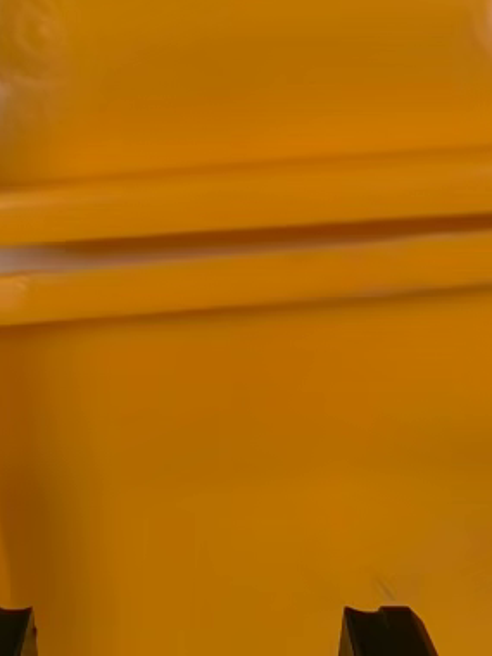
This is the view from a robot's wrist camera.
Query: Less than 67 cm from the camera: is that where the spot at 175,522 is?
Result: yes
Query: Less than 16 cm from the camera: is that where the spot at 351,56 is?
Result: no
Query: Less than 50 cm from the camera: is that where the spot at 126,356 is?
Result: yes
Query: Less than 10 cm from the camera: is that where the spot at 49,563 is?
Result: no
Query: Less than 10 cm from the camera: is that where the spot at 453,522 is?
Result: no
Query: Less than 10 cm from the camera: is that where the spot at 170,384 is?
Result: no
